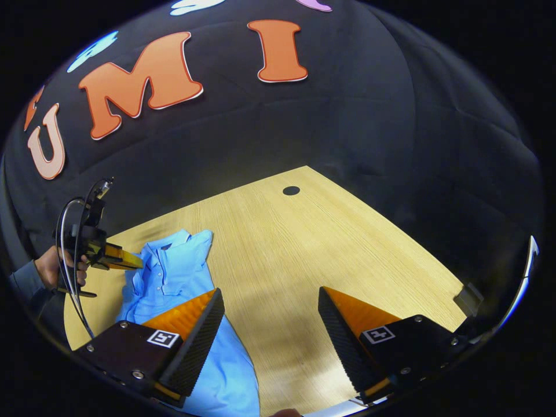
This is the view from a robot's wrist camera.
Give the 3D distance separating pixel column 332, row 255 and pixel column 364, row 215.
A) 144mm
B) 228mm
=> A)
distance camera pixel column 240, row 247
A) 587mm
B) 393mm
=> B)
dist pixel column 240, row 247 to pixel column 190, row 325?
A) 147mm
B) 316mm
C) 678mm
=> B)
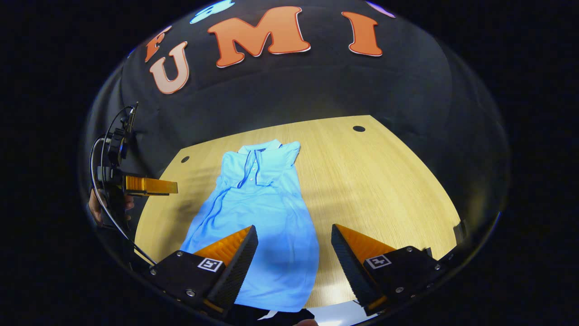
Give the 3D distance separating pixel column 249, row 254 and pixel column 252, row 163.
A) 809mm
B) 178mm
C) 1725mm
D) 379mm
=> D)
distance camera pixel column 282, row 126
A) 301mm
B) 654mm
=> B)
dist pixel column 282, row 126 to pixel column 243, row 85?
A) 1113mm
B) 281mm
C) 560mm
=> B)
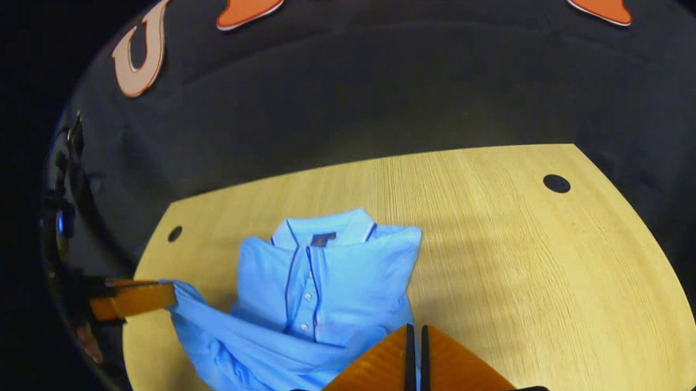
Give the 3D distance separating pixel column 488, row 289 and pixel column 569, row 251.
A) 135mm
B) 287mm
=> A)
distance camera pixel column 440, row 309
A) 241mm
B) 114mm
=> A)
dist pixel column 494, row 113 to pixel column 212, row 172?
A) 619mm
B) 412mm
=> A)
